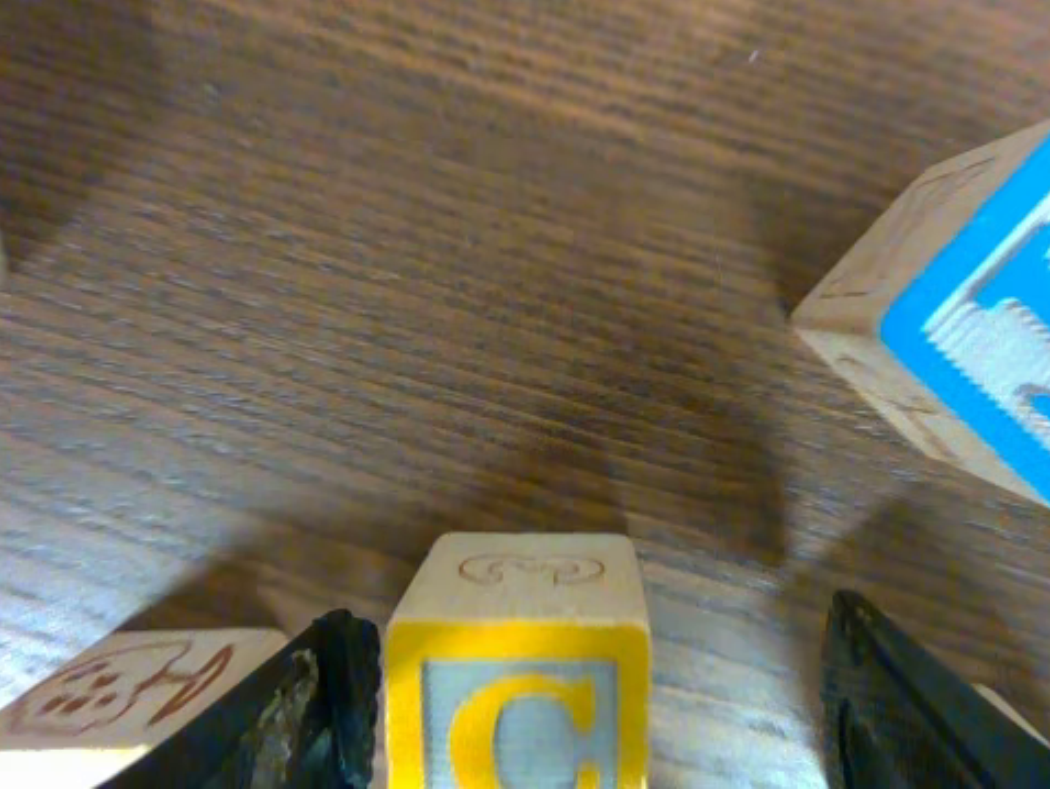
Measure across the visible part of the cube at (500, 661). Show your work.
Real span ≈ 2.9 cm
Opposite edges: (385, 661), (649, 661)
Apparent span = 649 - 385 = 264 px
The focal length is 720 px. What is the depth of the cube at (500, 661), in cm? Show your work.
Distance from the camera = focal length * real span / apparent span = 720 * 2.9 / 264 = 7.9 cm
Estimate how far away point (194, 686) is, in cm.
9.3
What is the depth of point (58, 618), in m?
0.111
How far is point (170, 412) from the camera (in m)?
0.107
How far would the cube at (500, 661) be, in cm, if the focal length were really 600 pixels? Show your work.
Distance from the camera = focal length * real span / apparent span = 600 * 2.9 / 264 = 6.6 cm
